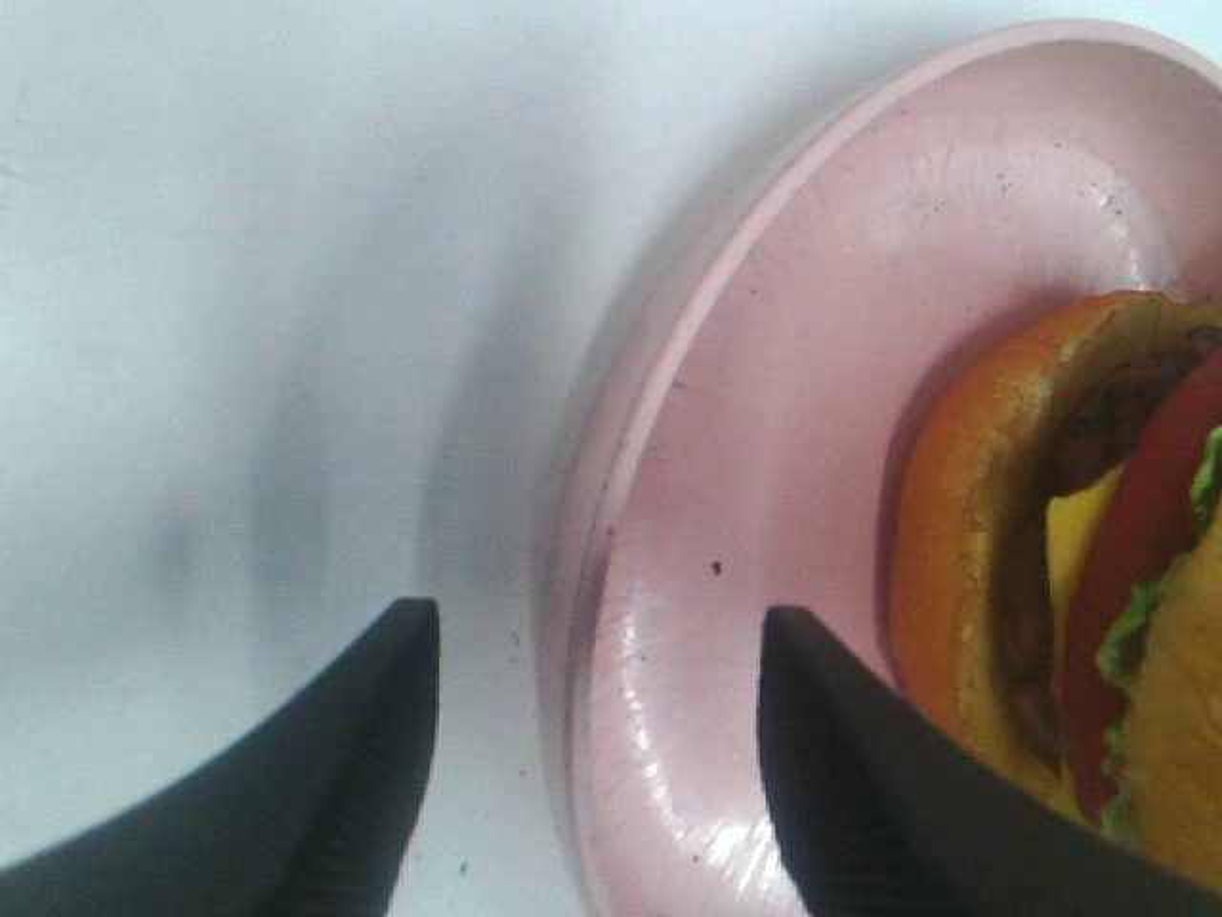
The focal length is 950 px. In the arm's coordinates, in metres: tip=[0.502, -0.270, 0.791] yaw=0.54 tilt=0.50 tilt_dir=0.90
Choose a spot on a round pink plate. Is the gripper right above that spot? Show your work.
Round pink plate: at (800, 285)
Going straight down, the gripper lands at: (501, 576)
Offset right in the picture ≈ 0.054 m
Offset up in the picture ≈ 0.046 m
Picture right, in the arm's axes = (cos(yaw), sin(yaw)) = (cos(0.54), sin(0.54)) = (0.858, 0.514)
Picture up, in the arm's axes = (-sin(yaw), cos(yaw)) = (-0.514, 0.858)
Move = offset right × picture right + offset up × picture up = 0.054 × (0.858, 0.514) + 0.046 × (-0.514, 0.858) = (0.023, 0.067) m
Target = tip + move = (0.502, -0.270) + (0.023, 0.067) = (0.525, -0.203) m
Distance to move = √(0.023² + 0.067²) = 0.071 m
Lined up (within 0.02 m)? 0.071 ≥ 0.02, so no
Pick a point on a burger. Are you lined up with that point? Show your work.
Burger: at (1070, 574)
Going straight down, the gripper lands at: (501, 576)
Offset right in the picture ≈ 0.086 m
Offset up in the picture ≈ -0.001 m
Picture right, in the arm's axes = (cos(yaw), sin(yaw)) = (cos(0.54), sin(0.54)) = (0.858, 0.514)
Picture up, in the arm's axes = (-sin(yaw), cos(yaw)) = (-0.514, 0.858)
Move = offset right × picture right + offset up × picture up = 0.086 × (0.858, 0.514) + (-0.001) × (-0.514, 0.858) = (0.074, 0.043) m
Target = tip + move = (0.502, -0.270) + (0.074, 0.043) = (0.576, -0.227) m
Distance to move = √(0.074² + 0.043²) = 0.086 m
Lined up (within 0.02 m)? 0.086 ≥ 0.02, so no
